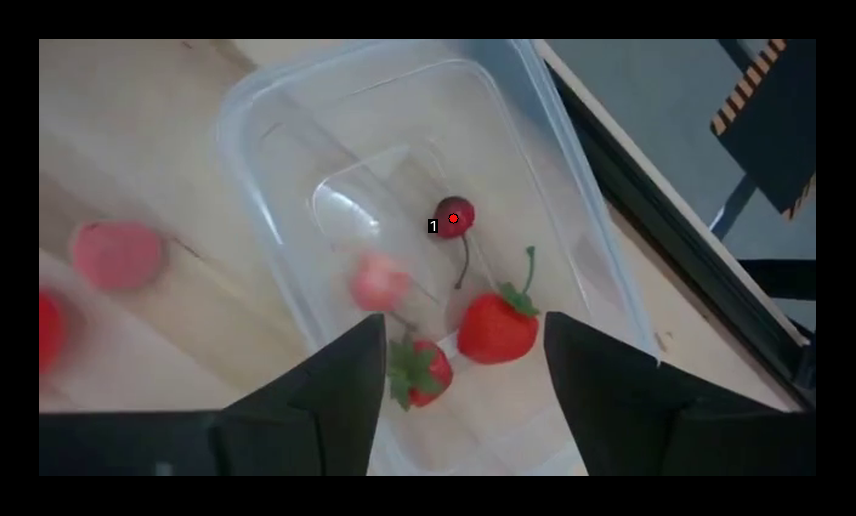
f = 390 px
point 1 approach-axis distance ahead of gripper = 4.5 in
